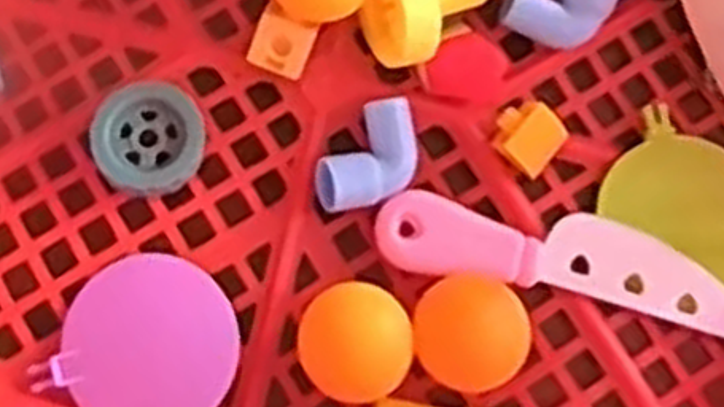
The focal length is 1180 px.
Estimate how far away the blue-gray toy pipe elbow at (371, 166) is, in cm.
40.5
